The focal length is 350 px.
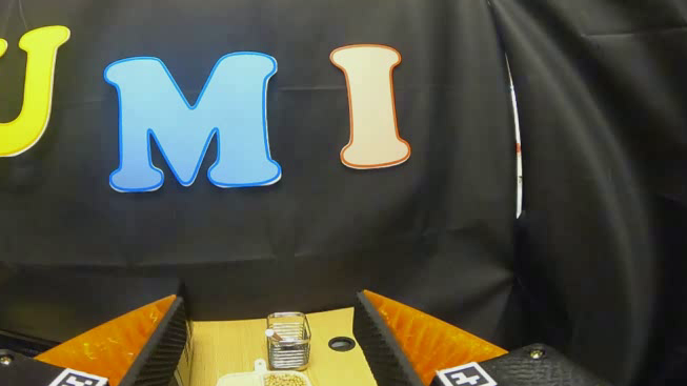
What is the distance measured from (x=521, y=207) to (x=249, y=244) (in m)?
0.684

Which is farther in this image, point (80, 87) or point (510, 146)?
point (510, 146)

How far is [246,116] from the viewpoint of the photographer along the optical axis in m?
0.614

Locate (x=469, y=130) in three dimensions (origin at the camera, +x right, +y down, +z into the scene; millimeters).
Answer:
(320, -162, 788)

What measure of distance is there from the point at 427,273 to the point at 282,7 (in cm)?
78.2

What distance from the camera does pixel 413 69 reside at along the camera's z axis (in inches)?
29.28

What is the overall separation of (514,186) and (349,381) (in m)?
0.647

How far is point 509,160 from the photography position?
805 mm

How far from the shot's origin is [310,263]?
71.4 cm

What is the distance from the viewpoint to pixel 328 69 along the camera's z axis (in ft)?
2.190

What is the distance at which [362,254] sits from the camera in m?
0.757

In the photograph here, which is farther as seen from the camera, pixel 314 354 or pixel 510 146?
pixel 510 146

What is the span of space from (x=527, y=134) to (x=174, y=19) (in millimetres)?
872

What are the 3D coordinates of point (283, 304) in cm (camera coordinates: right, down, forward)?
(-12.1, 28.3, 70.6)

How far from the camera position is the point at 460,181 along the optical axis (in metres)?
0.798

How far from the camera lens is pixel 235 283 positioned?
25.97 inches

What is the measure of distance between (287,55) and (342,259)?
50.9cm

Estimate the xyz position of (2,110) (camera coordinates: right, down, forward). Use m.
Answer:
(-0.695, -0.177, 0.408)

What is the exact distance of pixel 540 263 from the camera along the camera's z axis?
2.421 feet

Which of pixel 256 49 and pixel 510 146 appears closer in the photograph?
pixel 256 49

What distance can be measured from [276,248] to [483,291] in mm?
578
